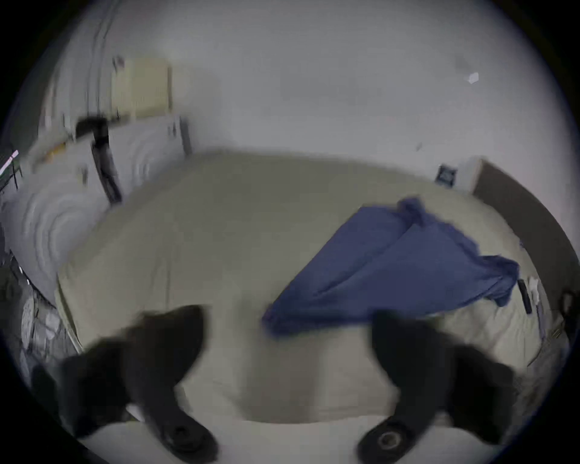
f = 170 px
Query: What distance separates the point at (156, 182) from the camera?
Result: The point at (156, 182) lies at roughly 559 mm from the camera.
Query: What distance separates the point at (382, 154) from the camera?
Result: The point at (382, 154) lies at roughly 897 mm from the camera.
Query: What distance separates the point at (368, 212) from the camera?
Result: The point at (368, 212) lies at roughly 406 mm from the camera.
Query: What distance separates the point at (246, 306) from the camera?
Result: The point at (246, 306) lies at roughly 220 mm from the camera.
